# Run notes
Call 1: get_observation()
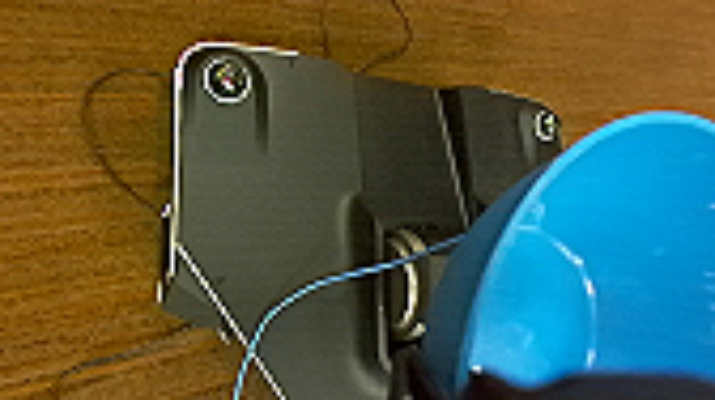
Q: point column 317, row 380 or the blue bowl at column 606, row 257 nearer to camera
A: The blue bowl at column 606, row 257
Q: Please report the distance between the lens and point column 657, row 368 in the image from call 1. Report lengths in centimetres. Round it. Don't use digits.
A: Sixteen centimetres
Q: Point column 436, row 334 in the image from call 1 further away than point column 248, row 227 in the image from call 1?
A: No
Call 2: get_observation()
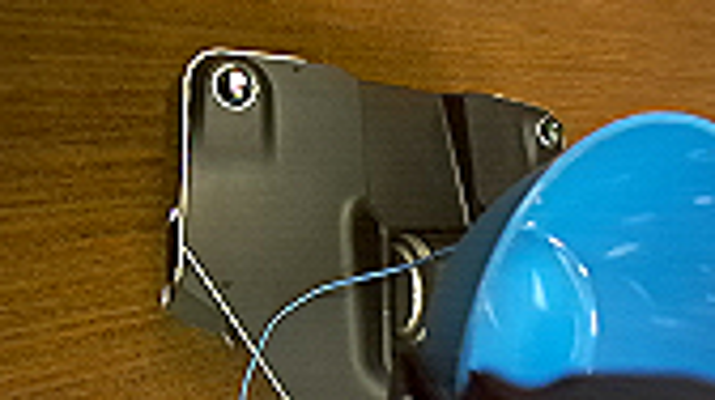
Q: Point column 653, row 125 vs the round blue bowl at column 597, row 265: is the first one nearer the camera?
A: Yes
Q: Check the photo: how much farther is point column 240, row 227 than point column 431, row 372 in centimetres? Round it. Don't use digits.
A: Thirty-one centimetres
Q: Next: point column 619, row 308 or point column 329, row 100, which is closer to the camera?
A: Point column 619, row 308
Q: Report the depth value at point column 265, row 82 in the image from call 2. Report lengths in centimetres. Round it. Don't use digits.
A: Forty-eight centimetres
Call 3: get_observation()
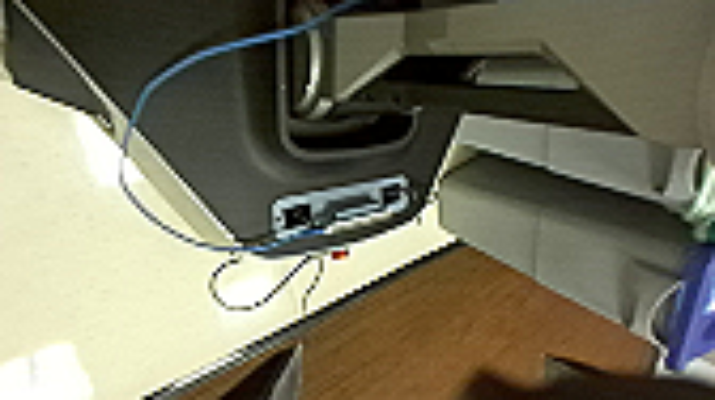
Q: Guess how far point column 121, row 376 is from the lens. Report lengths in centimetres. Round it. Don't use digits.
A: Seventy-eight centimetres
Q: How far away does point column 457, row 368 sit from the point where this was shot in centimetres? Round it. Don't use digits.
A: One hundred fifty-two centimetres
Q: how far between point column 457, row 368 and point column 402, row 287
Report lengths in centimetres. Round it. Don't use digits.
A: Fifty-eight centimetres
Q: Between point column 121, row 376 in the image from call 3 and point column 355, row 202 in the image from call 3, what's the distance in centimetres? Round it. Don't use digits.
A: Sixty-three centimetres
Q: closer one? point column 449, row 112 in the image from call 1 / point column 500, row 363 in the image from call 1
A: Point column 500, row 363 in the image from call 1
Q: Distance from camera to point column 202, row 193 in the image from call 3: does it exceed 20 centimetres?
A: Yes
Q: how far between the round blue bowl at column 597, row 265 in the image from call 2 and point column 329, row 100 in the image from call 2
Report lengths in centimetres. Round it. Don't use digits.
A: Forty centimetres
